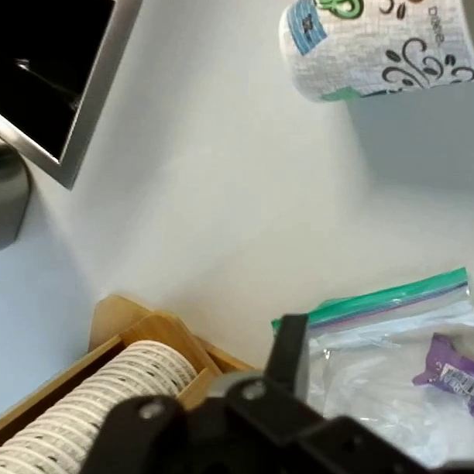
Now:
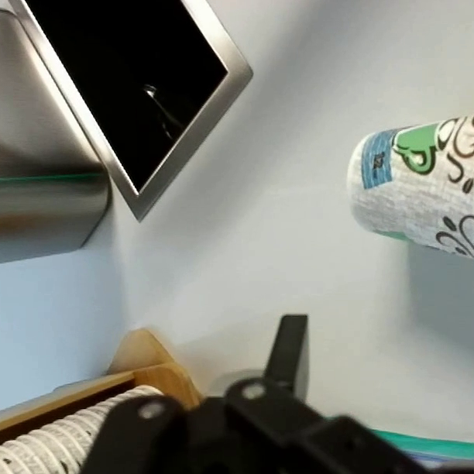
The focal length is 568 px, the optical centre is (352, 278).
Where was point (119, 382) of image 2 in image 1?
[106, 349]
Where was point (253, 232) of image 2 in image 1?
[194, 156]
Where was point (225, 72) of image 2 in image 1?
[113, 2]
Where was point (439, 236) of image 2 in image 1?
[385, 74]
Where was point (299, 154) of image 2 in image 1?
[215, 61]
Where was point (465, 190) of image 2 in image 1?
[400, 16]
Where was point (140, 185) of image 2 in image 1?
[58, 153]
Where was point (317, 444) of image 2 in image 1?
on the gripper
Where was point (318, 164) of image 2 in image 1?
[238, 64]
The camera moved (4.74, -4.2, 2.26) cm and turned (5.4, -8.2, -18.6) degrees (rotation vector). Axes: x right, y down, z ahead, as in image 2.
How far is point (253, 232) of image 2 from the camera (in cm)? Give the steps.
In image 1: (194, 156)
Lens distortion: small
Without the rotation = (194, 156) rotated by (-5.4, 8.2, 18.6) degrees = (316, 183)
Shift in x = 316 - 253 = 63 px
Pixels from centre = 316 - 352 = -36 px
Depth = (focal length * move right - pixels from centre * move ahead) / shift = (568 * 4.74 - (-36) * 2.26) / 63 = (2692.32 - (-81.36)) / 63 = 2773.68 / 63 = 44.0 cm
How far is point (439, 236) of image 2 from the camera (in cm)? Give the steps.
In image 1: (385, 74)
Lens distortion: small
Without the rotation = (385, 74) rotated by (-5.4, 8.2, 18.6) degrees = (520, 161)
Shift in x = 520 - 439 = 81 px
Pixels from centre = 520 - 352 = 168 px
Depth = (focal length * move right - pixels from centre * move ahead) / shift = (568 * 4.74 - 168 * 2.26) / 81 = (2692.32 - 379.68) / 81 = 2312.64 / 81 = 28.6 cm
